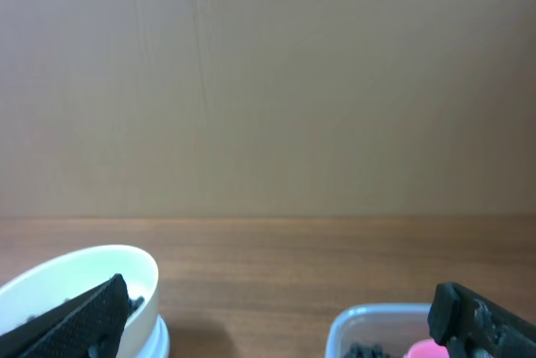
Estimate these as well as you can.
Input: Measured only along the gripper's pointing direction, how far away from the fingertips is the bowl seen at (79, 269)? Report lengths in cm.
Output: About 22.2 centimetres
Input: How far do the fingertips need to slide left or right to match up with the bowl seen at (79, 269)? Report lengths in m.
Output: 0.241 metres to the left
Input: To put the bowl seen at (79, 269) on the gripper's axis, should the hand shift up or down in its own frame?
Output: Down
